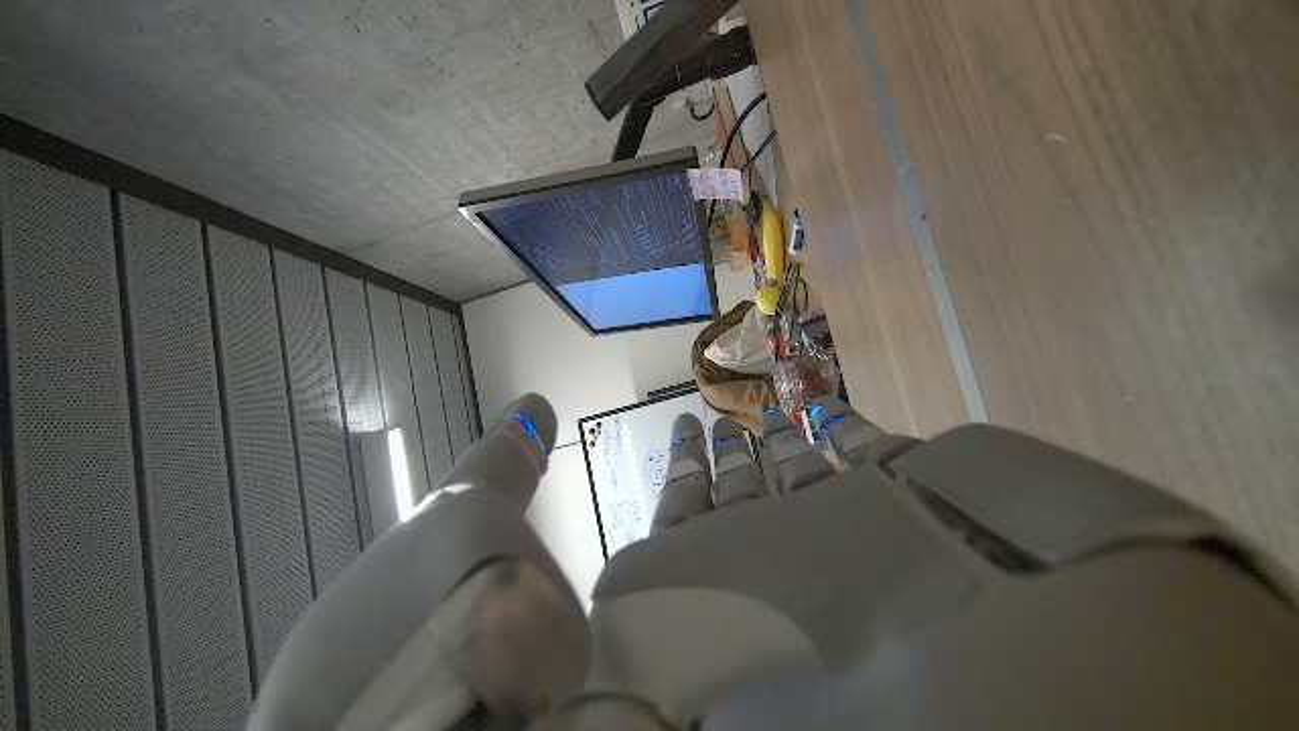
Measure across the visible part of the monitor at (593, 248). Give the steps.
Physical size ≈ 36.1 cm
Endpoints: (517, 260), (707, 232)
Size in the image = √((707 - 517)² + (260 - 232)²) = 192 px
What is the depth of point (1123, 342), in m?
0.143
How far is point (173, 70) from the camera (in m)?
1.018
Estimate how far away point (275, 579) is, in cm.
132.1
